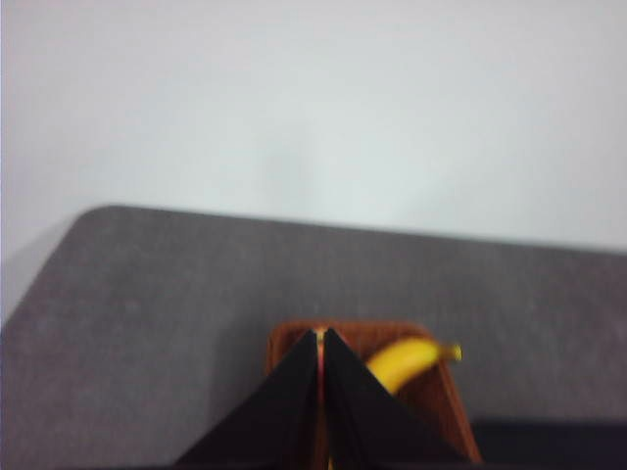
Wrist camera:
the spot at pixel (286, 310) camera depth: 0.613 meters
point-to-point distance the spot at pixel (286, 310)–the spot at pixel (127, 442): 0.244 meters
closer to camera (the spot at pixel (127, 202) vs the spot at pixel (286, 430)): the spot at pixel (286, 430)
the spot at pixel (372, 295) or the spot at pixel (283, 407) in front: the spot at pixel (283, 407)
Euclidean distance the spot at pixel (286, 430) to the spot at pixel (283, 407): 0.006 meters
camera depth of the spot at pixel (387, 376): 0.474 meters
